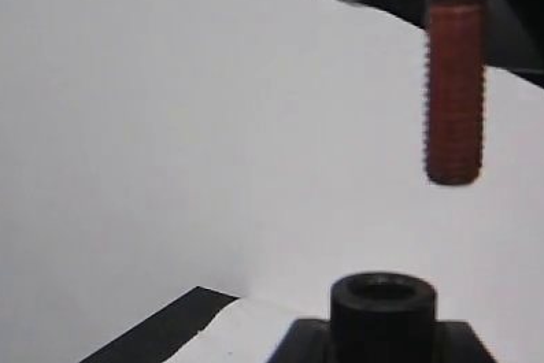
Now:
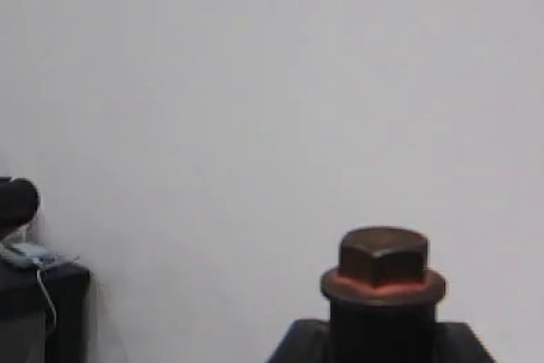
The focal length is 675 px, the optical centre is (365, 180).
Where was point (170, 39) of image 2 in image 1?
out of view
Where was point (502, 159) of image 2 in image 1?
[292, 45]
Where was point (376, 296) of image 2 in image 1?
moved
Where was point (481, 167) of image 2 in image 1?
[272, 54]
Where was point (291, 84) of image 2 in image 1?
out of view
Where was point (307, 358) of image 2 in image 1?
on the gripper
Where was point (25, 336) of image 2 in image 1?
out of view
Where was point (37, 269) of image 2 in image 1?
out of view
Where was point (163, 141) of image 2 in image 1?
out of view
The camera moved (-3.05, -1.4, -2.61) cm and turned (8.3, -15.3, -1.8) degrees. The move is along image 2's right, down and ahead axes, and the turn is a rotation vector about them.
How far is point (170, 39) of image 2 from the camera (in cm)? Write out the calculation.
Same point in image 1: out of view, so can't triangulate
Estimated depth ≈ 100.6 cm
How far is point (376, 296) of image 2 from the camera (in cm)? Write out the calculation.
Same point in image 1: it moved, so can't triangulate
Estimated depth ≈ 10.0 cm
